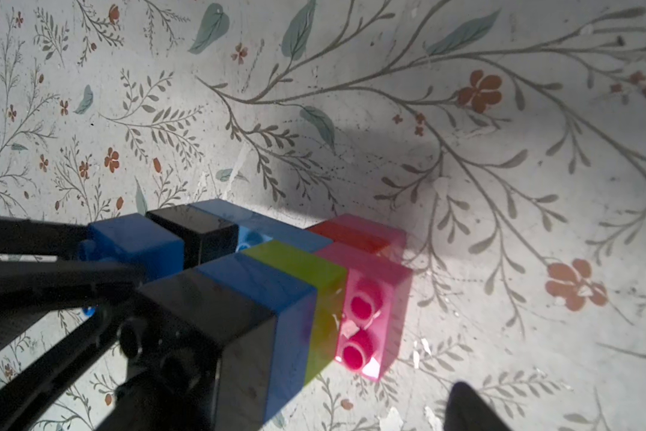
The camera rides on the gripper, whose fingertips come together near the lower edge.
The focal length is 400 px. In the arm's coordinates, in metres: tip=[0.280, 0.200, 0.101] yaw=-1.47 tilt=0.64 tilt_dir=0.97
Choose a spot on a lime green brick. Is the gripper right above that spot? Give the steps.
Lime green brick: pixel (275, 253)
Going straight down, the gripper lands at: (367, 341)
Offset right in the picture ≈ -0.028 m
Offset up in the picture ≈ 0.024 m
Picture right, in the arm's axes = (cos(yaw), sin(yaw)) = (cos(-1.47), sin(-1.47)) = (0.101, -0.995)
Picture up, in the arm's axes = (-sin(yaw), cos(yaw)) = (0.995, 0.101)
Move = offset right × picture right + offset up × picture up = -0.028 × (0.101, -0.995) + 0.024 × (0.995, 0.101) = (0.021, 0.030) m
New position = tip + move = (0.280, 0.200) + (0.021, 0.030) = (0.301, 0.230) m
Distance to move = √(0.021² + 0.030²) = 0.037 m
Lined up (within 0.02 m)? 0.037 ≥ 0.02, so no
